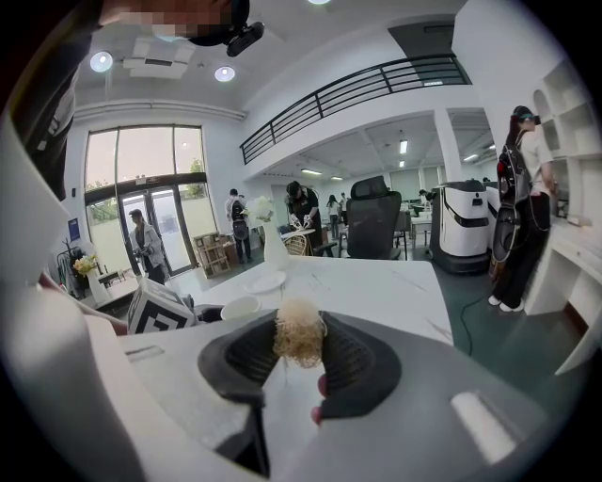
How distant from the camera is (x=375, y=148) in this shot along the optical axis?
11.246ft

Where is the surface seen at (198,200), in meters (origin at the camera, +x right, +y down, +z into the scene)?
(-3.048, -1.194, 3.570)

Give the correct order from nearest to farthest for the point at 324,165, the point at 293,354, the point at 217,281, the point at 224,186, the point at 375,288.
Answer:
the point at 293,354
the point at 375,288
the point at 217,281
the point at 224,186
the point at 324,165

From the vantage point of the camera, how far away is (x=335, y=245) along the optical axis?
1268mm

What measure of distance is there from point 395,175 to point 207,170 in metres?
6.798

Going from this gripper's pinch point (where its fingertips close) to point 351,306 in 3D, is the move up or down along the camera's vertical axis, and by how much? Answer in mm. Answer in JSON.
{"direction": "down", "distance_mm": 97}

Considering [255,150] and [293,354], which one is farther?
[255,150]

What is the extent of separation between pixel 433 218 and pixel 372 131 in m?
2.449

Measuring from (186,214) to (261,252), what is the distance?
95.37 inches

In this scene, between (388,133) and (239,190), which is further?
(239,190)

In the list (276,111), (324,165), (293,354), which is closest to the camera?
(293,354)

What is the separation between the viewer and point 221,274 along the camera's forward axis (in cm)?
277.4

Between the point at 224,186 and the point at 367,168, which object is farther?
the point at 367,168

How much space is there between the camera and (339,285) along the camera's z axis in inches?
15.28

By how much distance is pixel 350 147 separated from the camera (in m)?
3.408

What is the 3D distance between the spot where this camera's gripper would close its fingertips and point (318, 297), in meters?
0.273

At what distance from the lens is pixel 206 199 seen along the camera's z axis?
3741mm

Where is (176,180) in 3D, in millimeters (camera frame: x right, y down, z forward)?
(-3469, -1660, 2977)

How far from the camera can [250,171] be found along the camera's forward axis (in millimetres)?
4053

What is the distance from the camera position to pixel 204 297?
0.438 m

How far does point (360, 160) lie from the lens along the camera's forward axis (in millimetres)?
4400

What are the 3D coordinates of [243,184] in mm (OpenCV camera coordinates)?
(-1950, -1830, 4313)

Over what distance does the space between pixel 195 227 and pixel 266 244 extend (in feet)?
13.629

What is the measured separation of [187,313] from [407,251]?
2.875 m

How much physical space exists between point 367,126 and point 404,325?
309.6cm

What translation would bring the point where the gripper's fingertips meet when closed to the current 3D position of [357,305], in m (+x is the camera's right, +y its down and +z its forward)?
(0.133, 0.095, 0.188)

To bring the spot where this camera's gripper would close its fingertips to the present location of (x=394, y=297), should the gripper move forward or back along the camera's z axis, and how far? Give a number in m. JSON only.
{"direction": "forward", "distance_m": 0.177}
